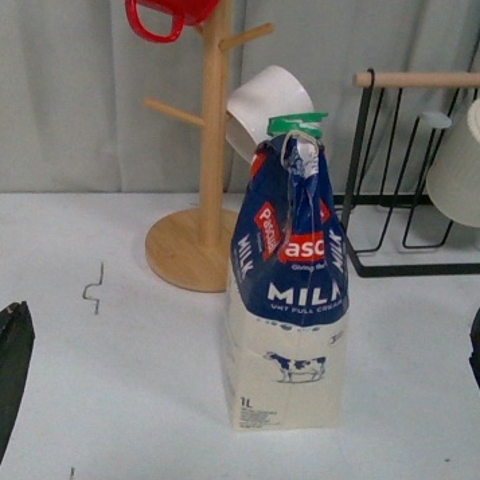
Jaw opening for the milk?
(A) 19.1 cm
(B) 7.3 cm
(C) 4.5 cm
(D) 11.8 cm
B
